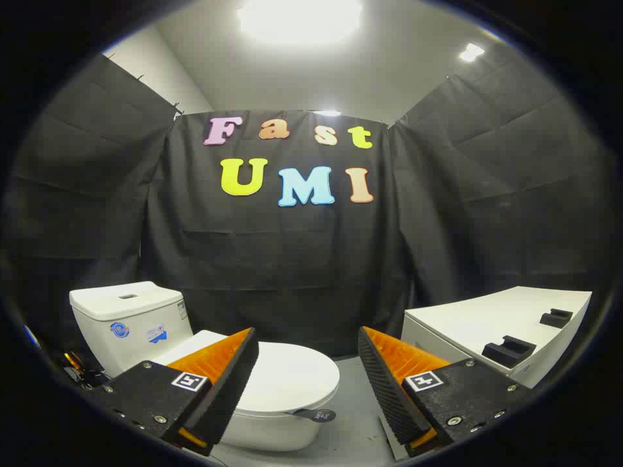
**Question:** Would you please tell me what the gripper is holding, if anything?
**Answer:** The gripper isn't holding anything; its jaws are open and empty.

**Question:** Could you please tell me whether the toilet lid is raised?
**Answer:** No, the toilet lid is closed.

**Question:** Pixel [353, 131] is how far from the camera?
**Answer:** 61.9 inches

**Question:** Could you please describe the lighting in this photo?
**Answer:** Bright overhead lighting

